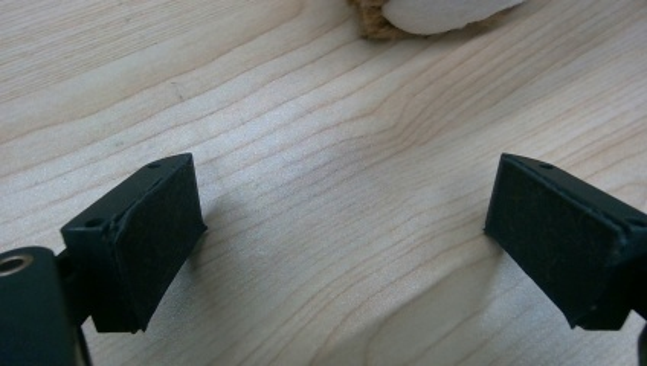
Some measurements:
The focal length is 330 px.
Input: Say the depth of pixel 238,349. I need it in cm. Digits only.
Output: 8.4
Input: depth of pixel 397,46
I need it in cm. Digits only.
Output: 12.5
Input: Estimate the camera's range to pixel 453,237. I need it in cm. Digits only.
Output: 9.7
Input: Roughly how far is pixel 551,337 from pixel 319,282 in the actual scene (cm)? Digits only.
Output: 6.3
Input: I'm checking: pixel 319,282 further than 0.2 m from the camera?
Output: No.
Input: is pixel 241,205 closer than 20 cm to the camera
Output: Yes.
